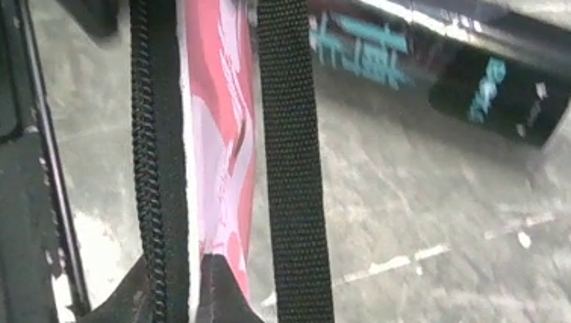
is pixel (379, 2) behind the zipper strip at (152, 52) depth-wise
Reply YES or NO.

YES

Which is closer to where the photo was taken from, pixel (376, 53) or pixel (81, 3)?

pixel (81, 3)

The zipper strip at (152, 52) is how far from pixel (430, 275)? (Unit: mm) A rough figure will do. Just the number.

305

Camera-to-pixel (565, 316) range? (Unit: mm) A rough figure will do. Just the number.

371

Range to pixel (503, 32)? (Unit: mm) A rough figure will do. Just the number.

357

